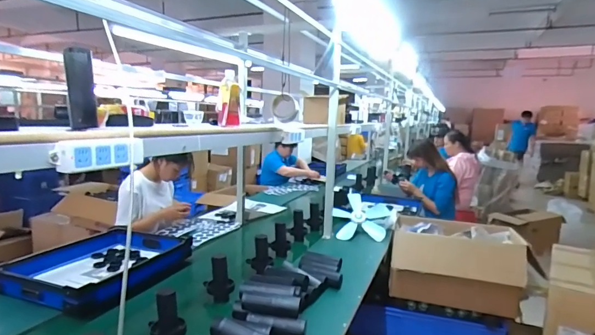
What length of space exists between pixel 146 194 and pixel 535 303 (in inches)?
84.65

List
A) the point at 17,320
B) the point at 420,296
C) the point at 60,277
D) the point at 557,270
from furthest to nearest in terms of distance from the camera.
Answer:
the point at 420,296 > the point at 557,270 > the point at 60,277 > the point at 17,320

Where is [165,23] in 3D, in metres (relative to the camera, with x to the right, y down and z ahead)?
(-0.724, -0.783, 2.108)

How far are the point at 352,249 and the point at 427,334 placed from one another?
0.538 metres

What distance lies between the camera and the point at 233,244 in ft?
7.717

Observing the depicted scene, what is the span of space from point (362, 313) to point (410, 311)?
0.233 m

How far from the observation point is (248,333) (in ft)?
3.099

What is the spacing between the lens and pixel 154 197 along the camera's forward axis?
2.144m

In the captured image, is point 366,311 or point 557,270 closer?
point 557,270

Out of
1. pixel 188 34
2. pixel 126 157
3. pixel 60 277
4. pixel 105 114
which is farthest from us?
pixel 188 34

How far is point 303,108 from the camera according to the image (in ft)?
8.392

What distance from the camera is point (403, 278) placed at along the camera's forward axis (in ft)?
6.254

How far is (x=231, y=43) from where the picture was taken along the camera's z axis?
2.476 metres

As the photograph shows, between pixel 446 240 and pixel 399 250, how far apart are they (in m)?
0.215

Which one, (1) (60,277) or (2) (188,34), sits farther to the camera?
(2) (188,34)

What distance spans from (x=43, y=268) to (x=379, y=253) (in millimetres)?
1557

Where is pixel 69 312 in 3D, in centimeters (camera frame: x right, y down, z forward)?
(-73.2, 46.7, 119.6)

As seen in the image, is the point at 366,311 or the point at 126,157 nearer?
the point at 126,157

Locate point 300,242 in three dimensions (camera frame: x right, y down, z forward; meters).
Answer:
(0.015, 0.416, 2.127)

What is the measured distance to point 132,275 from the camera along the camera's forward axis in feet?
4.803

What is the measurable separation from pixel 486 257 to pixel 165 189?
5.574 feet

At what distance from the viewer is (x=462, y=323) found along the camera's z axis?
1848 mm

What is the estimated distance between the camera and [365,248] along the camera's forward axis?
209.6cm
